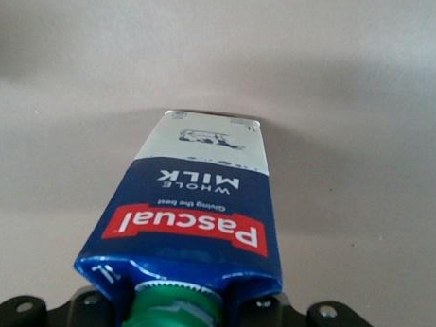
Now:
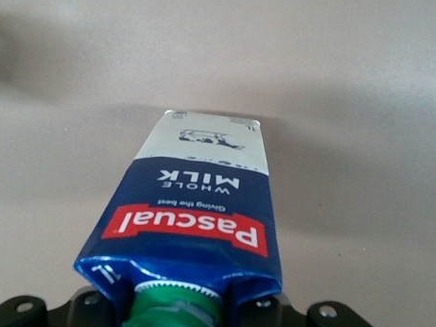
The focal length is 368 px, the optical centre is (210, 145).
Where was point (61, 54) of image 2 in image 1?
[26, 24]
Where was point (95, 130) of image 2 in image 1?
[70, 112]
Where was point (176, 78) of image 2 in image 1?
[161, 49]
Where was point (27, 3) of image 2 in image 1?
out of view
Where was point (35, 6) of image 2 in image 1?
out of view
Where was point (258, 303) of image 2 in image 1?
on the gripper
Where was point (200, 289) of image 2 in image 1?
moved
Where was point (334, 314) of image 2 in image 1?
on the gripper
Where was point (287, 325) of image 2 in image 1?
on the gripper
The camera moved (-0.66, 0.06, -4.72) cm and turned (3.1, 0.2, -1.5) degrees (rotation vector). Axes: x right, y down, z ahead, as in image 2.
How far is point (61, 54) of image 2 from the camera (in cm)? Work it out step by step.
In image 1: (26, 24)
Lens distortion: small
Corrected for the turn = (26, 24) rotated by (-3.1, -0.2, 1.5) degrees = (30, 41)
Disparity in x = 30 - 61 = -31 px
Pixels from centre = 30 - 210 = -180 px
Depth = (focal length * move right - pixels from centre * move ahead) / disparity = (368 * (-0.66) - (-180) * (-4.72)) / (-31) = (-242.88 - 849.6) / (-31) = -1092.48 / (-31) = 35.2 cm
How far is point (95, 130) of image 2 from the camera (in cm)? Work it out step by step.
In image 1: (70, 112)
Lens distortion: small
Corrected for the turn = (70, 112) rotated by (-3.1, -0.2, 1.5) degrees = (70, 128)
Disparity in x = 70 - 95 = -25 px
Pixels from centre = 70 - 210 = -140 px
Depth = (focal length * move right - pixels from centre * move ahead) / disparity = (368 * (-0.66) - (-140) * (-4.72)) / (-25) = (-242.88 - 660.8) / (-25) = -903.68 / (-25) = 36.1 cm
